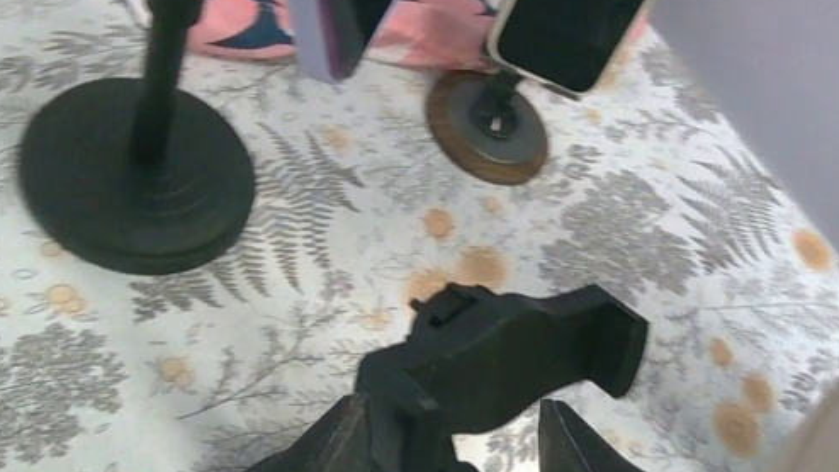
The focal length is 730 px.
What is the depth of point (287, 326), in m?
0.38
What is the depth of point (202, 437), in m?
0.34
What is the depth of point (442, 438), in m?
0.16
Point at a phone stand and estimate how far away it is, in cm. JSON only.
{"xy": [488, 128], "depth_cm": 49.2}
